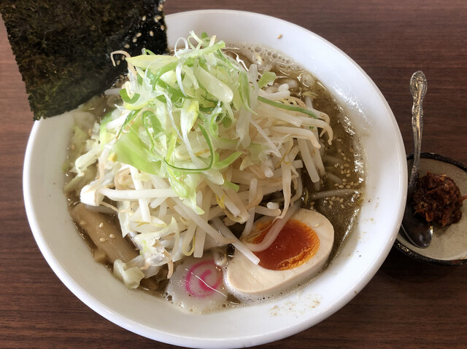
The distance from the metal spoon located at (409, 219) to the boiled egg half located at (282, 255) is 3 inches.
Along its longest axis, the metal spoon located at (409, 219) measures 4 inches.
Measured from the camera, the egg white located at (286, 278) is 10 inches away.
